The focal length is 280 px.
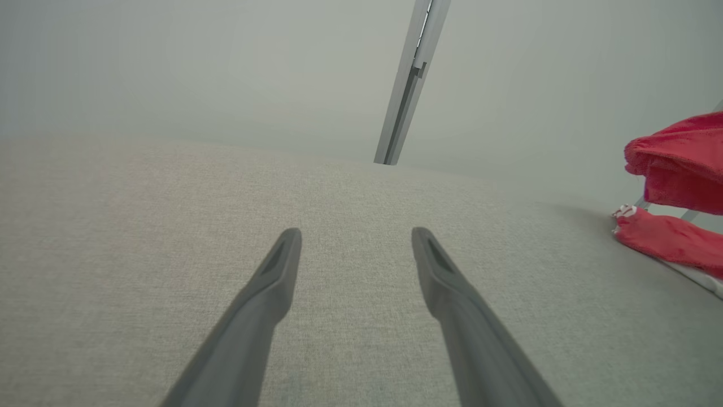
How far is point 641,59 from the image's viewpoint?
2.147 ft

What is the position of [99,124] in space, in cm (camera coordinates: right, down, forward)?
(-53.9, -15.2, 56.3)

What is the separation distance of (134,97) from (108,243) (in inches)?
19.50

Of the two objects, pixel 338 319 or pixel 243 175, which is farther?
pixel 243 175

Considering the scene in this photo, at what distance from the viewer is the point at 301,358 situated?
0.538 feet

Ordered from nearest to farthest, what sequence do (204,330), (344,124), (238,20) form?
(204,330) < (238,20) < (344,124)

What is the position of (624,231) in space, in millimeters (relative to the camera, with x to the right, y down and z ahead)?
(371, 48, 374)

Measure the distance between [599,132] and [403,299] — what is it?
0.881 meters

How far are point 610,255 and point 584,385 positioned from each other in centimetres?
22.2

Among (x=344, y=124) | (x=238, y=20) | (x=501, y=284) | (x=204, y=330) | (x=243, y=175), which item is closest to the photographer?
(x=204, y=330)

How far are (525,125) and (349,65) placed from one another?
484 millimetres

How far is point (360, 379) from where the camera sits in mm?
161

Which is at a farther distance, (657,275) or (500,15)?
(500,15)

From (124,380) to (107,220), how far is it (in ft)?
0.461

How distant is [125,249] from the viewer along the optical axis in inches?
7.85

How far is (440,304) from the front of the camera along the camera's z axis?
0.077m

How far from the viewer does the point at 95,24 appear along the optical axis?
46.9 centimetres

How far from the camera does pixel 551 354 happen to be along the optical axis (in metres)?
0.199

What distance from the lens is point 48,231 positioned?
199mm

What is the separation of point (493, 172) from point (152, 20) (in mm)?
853

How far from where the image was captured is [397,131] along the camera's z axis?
0.687m

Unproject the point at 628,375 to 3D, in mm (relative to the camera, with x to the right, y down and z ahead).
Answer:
(206, 136, 199)
